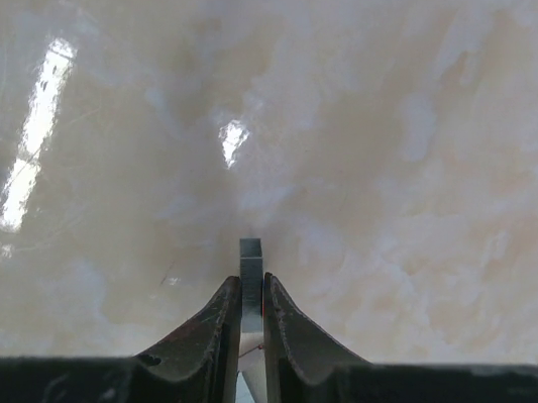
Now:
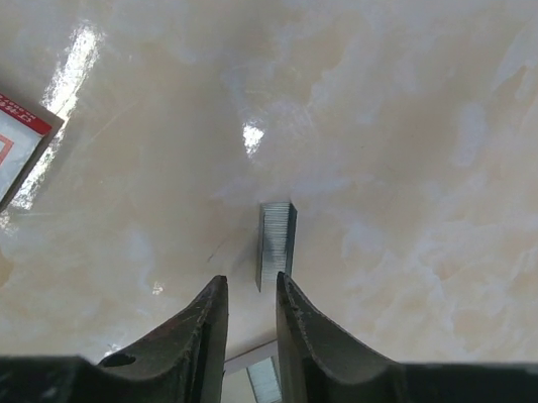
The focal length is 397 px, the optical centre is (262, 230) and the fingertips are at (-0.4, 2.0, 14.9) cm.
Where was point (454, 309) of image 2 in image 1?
[427, 303]
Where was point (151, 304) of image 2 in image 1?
[109, 332]
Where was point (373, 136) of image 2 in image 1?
[316, 139]
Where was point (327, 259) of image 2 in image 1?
[286, 267]
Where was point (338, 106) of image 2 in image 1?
[274, 112]
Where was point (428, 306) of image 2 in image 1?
[399, 303]
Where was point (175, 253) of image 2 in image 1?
[125, 279]
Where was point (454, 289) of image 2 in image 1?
[424, 283]
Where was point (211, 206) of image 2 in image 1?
[157, 228]
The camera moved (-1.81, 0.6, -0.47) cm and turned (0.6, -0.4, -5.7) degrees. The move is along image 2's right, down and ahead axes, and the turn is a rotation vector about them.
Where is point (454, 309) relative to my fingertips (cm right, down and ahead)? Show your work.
Match in image 1: (427, 303)
Lens distortion: small
With the camera's turn undone = (427, 303) rotated by (-0.6, 0.4, 5.7) degrees = (422, 324)
Parallax in x = 422 − 454 = -32 px
Pixels from centre = 422 − 262 = 160 px
Depth = (focal length × move right − pixels from centre × move ahead) ÷ parallax = (397 × (-1.81) − 160 × (-0.47)) ÷ (-32) = (-718.57 − (-75.2)) ÷ (-32) = -643.37 ÷ (-32) = 20.1 cm
Right of the camera = (x − centre x) × depth ÷ focal length = (454 − 262) × 20.1 ÷ 397 = 9.7 cm
Down from the camera = (y − centre y) × depth ÷ focal length = (309 − 230) × 20.1 ÷ 397 = 4.0 cm
Offset = (right, down, depth) − fingertips = (9.7, 4.0, 20.1) − (-0.4, 2.0, 14.9) = (10.1, 2.0, 5.2) cm
Is that point where the fingertips would close? no
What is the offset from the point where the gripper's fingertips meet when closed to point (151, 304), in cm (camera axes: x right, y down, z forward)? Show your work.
Match in image 1: (109, 332)
Lens distortion: small
With the camera's turn undone = (109, 332) rotated by (-0.6, 0.4, 5.7) degrees = (102, 321)
Parallax in x = 102 − 151 = -49 px
Pixels from centre = 102 − 262 = -160 px
Depth = (focal length × move right − pixels from centre × move ahead) ÷ parallax = (397 × (-1.81) − (-160) × (-0.47)) ÷ (-49) = (-718.57 − 75.2) ÷ (-49) = -793.77 ÷ (-49) = 16.2 cm
Right of the camera = (x − centre x) × depth ÷ focal length = (151 − 262) × 16.2 ÷ 397 = -4.5 cm
Down from the camera = (y − centre y) × depth ÷ focal length = (304 − 230) × 16.2 ÷ 397 = 3.0 cm
Offset = (right, down, depth) − fingertips = (-4.5, 3.0, 16.2) − (-0.4, 2.0, 14.9) = (-4.1, 1.0, 1.3) cm
Is that point where the fingertips would close? maybe
